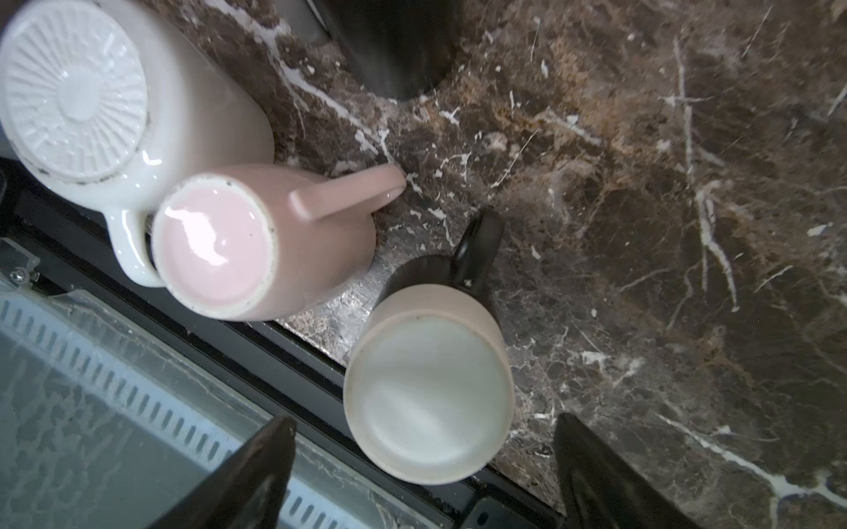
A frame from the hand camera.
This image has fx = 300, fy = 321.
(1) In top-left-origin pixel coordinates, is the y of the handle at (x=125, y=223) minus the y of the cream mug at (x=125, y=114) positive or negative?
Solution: Positive
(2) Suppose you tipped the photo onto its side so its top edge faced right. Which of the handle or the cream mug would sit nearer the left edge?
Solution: The handle
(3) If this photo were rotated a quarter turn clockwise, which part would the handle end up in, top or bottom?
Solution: Top
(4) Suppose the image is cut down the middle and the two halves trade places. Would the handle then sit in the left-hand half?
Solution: No
